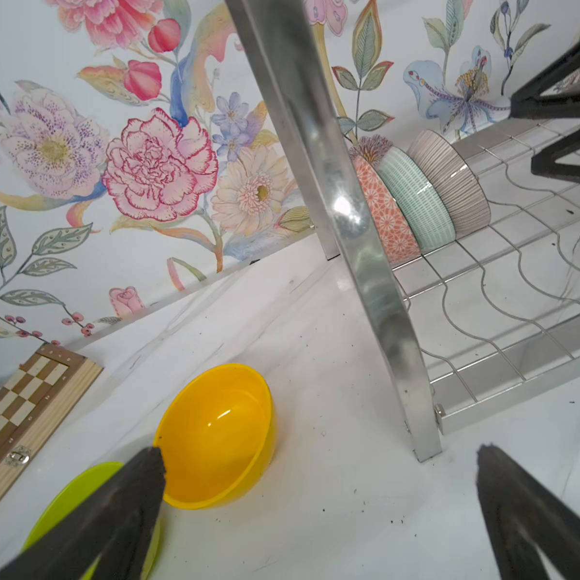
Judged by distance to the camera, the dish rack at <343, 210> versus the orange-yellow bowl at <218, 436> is closer.
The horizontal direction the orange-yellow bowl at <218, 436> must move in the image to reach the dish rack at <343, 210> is right.
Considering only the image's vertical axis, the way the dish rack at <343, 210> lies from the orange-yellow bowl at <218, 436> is up.
